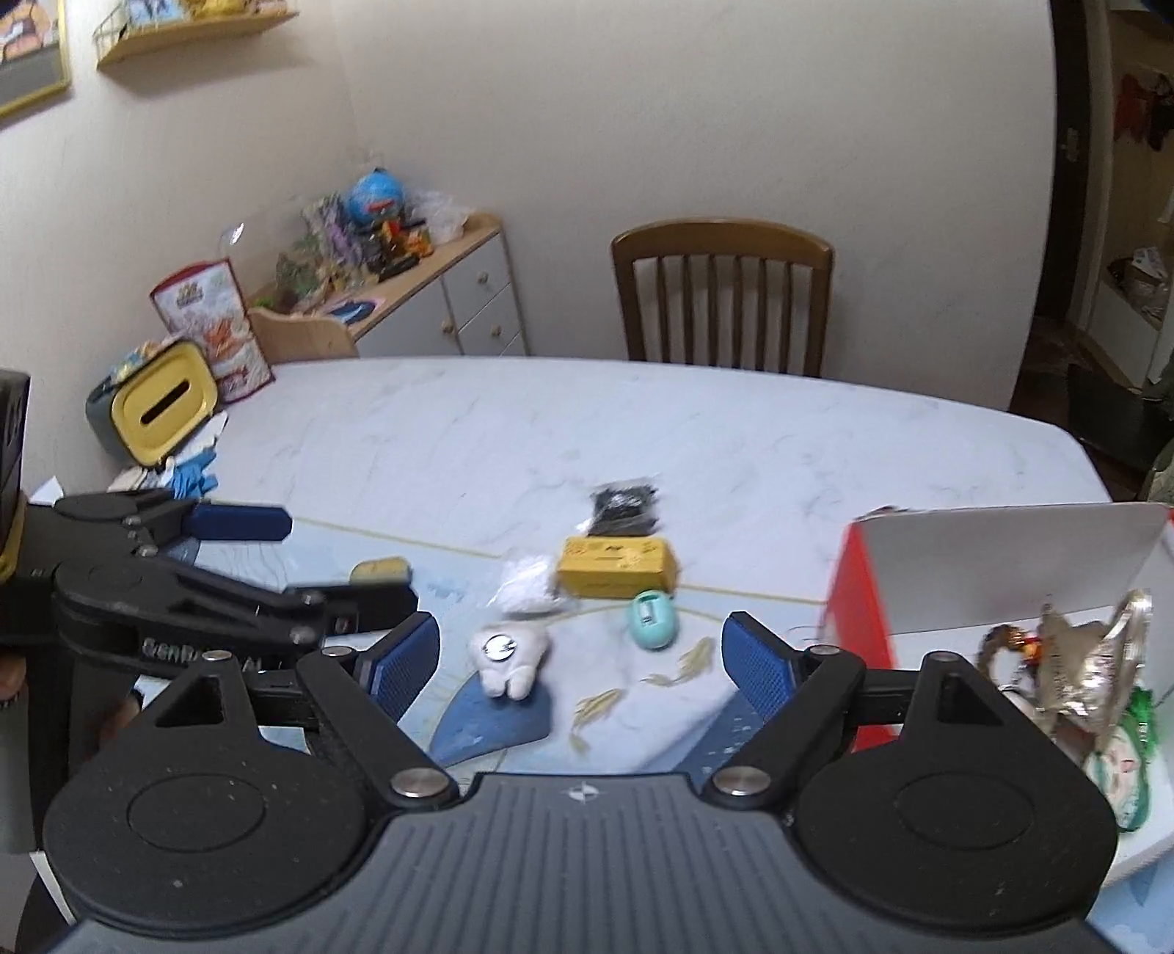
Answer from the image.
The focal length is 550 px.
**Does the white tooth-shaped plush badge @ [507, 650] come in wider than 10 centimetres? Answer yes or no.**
no

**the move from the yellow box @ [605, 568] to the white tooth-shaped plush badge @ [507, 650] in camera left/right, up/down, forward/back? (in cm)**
6.2 centimetres to the left, 4.8 centimetres down, 3.2 centimetres back

